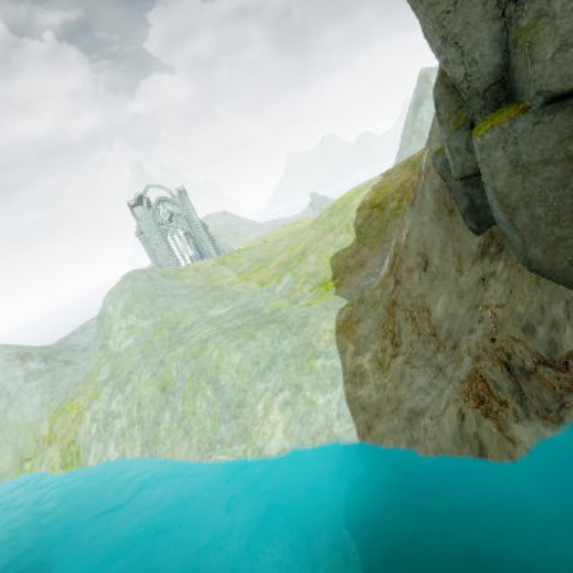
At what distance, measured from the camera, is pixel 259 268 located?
35.9 metres

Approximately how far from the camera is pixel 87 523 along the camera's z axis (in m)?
25.0

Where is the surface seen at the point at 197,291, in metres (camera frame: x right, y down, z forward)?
(-6.12, 0.60, 35.19)

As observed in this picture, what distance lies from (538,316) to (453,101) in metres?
6.72

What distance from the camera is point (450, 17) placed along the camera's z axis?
13.5 m

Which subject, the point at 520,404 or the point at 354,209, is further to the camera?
the point at 354,209

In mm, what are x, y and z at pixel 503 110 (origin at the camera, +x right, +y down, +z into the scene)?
(5744, -4534, 13119)

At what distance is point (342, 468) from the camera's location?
17.0 m

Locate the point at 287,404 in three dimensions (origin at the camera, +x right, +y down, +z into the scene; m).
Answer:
(0.07, 5.02, 20.05)

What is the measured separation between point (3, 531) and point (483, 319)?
30276 mm

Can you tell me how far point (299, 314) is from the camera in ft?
78.0

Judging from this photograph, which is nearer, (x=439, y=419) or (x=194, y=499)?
(x=439, y=419)

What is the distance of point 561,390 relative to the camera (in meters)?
13.3

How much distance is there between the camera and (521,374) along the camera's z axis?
44.5ft

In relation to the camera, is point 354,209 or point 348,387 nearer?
point 348,387

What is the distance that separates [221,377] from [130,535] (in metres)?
8.36

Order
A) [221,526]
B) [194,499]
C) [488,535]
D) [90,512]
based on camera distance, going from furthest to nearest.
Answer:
1. [90,512]
2. [194,499]
3. [221,526]
4. [488,535]

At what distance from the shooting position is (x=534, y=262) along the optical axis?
13896 mm

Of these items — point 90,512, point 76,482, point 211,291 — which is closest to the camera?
point 90,512

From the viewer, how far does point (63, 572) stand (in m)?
22.4

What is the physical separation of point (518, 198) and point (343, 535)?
1197cm

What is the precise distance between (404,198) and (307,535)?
731 inches

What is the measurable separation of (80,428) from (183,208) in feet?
122
